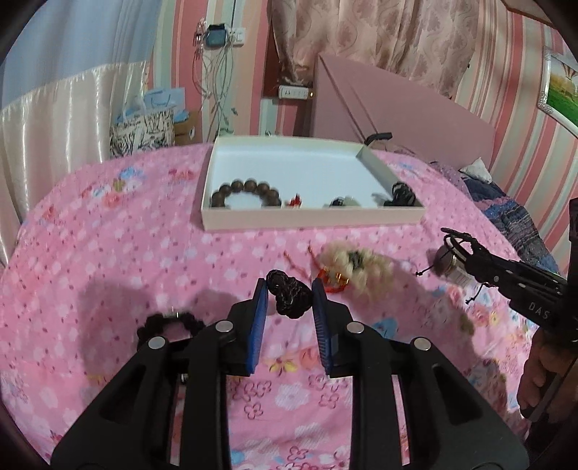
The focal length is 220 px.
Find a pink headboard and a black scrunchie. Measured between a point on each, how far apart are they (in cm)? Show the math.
Pink headboard: pixel (360, 100), depth ≈ 94.3 cm
Black scrunchie: pixel (293, 297), depth ≈ 10.8 cm
Difference in the image plane ≈ 77.1 cm
Depth difference = 94.3 - 10.8 = 83.5 cm
Straight-line distance = sqrt(difference in the image plane^2 + depth difference^2) = sqrt(77.1^2 + 83.5^2) = 113.7 cm
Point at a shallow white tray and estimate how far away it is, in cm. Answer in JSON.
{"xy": [320, 170], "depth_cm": 40.9}
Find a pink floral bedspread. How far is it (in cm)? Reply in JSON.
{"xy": [109, 252], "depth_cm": 20.4}
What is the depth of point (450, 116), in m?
1.122
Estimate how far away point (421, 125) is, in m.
1.107
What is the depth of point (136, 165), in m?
0.330
